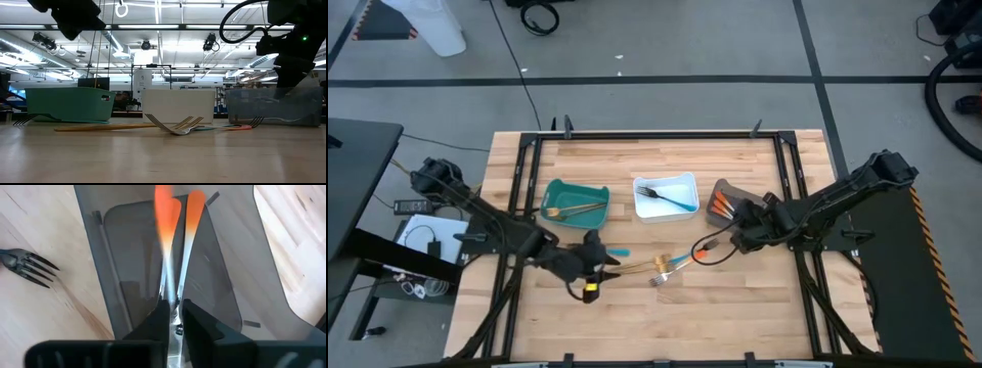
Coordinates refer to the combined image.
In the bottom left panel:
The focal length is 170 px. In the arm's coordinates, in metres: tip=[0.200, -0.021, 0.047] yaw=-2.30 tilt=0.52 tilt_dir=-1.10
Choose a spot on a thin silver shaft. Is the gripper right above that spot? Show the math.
Thin silver shaft: at (171, 288)
Where the gripper would land: (159, 302)
Gap right in the image: about 0.009 m
Gap up in the image: about 0.015 m
Image right, in the arm's axes = (cos(yaw), sin(yaw)) = (cos(-2.30), sin(-2.30)) = (-0.666, -0.746)
Image up, in the arm's axes = (-sin(yaw), cos(yaw)) = (0.746, -0.666)
Move = gap right * image right + gap up * image up = 0.009 * (-0.666, -0.746) + 0.015 * (0.746, -0.666) = (0.005, -0.017) m
New position = tip + move = (0.200, -0.021) + (0.005, -0.017) = (0.205, -0.038) m
Distance to move = sqrt(0.005^2 + (-0.017)^2) = 0.018 m
Lined up (within 0.02 m)? 0.018 < 0.02, so yes
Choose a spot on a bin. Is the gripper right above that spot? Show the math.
Bin: at (229, 287)
Where the gripper would land: (159, 302)
Gap right in the image: about 0.083 m
Gap up in the image: about 0.018 m
Image right, in the arm's axes = (cos(yaw), sin(yaw)) = (cos(-2.30), sin(-2.30)) = (-0.666, -0.746)
Image up, in the arm's axes = (-sin(yaw), cos(yaw)) = (0.746, -0.666)
Move = gap right * image right + gap up * image up = 0.083 * (-0.666, -0.746) + 0.018 * (0.746, -0.666) = (-0.042, -0.074) m
New position = tip + move = (0.200, -0.021) + (-0.042, -0.074) = (0.158, -0.095) m
Distance to move = sqrt((-0.042)^2 + (-0.074)^2) = 0.085 m
Lined up (within 0.02 m)? 0.085 >= 0.02, so no
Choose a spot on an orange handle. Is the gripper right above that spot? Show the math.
Orange handle: at (165, 212)
Where the gripper would land: (159, 302)
Gap right in the image: about 0.004 m
Gap up in the image: about 0.096 m
Image right, in the arm's axes = (cos(yaw), sin(yaw)) = (cos(-2.30), sin(-2.30)) = (-0.666, -0.746)
Image up, in the arm's axes = (-sin(yaw), cos(yaw)) = (0.746, -0.666)
Move = gap right * image right + gap up * image up = 0.004 * (-0.666, -0.746) + 0.096 * (0.746, -0.666) = (0.069, -0.067) m
New position = tip + move = (0.200, -0.021) + (0.069, -0.067) = (0.269, -0.088) m
Distance to move = sqrt(0.069^2 + (-0.067)^2) = 0.096 m
Lined up (within 0.02 m)? 0.096 >= 0.02, so no
